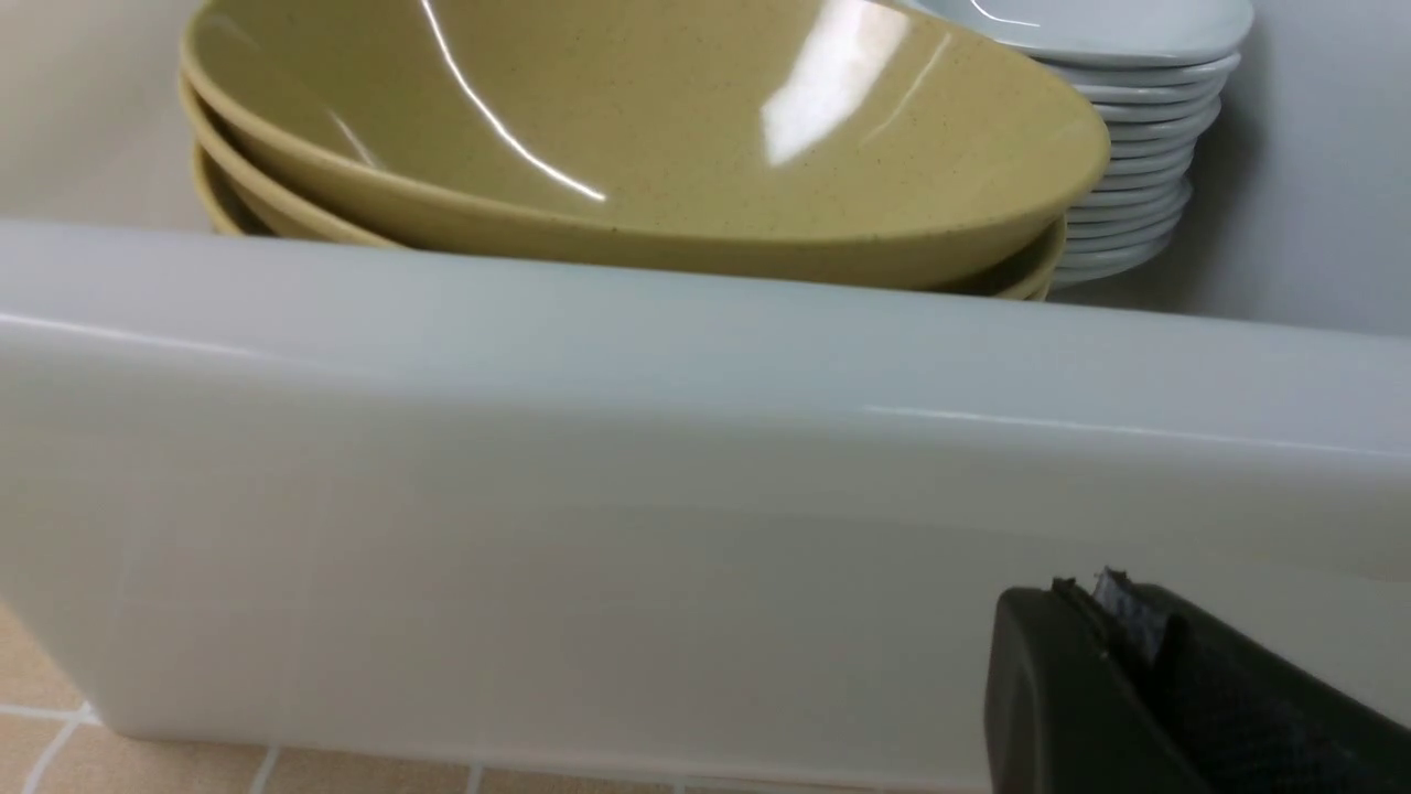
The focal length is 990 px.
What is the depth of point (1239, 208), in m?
0.379
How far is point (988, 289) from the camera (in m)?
0.212
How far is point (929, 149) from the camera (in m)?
0.304
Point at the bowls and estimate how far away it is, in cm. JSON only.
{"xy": [617, 143], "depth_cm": 33.6}
